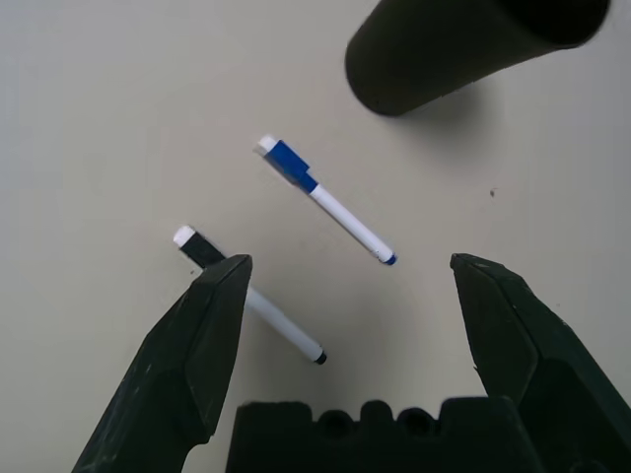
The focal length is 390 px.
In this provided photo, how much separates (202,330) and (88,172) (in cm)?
13.3

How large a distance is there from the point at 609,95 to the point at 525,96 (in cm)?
9.9

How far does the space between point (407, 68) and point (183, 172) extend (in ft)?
0.414

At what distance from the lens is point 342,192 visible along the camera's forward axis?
8.97 inches

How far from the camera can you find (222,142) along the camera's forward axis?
203 mm

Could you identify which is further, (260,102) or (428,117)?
(428,117)

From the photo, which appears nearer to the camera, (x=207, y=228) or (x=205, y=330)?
(x=205, y=330)

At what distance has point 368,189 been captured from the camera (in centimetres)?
23.5

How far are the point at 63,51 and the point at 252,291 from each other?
0.144 metres

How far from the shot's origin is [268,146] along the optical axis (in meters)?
0.212

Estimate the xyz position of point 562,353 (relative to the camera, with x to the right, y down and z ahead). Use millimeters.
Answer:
(50, 23, 76)

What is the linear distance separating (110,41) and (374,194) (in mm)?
159

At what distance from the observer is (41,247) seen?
17.1cm

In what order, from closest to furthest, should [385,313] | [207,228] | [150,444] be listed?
[150,444] → [207,228] → [385,313]

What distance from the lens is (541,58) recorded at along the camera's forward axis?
11.61 inches

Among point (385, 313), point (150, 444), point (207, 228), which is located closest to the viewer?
point (150, 444)

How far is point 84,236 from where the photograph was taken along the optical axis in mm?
177

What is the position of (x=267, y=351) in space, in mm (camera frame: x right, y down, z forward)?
(-23, 62, 208)

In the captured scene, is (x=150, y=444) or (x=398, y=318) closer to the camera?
(x=150, y=444)

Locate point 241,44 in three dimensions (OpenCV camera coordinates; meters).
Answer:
(-0.038, -0.103, 0.208)

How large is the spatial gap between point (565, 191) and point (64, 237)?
1.104 feet

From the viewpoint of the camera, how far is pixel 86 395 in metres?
0.175

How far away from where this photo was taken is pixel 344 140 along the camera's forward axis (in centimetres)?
23.0
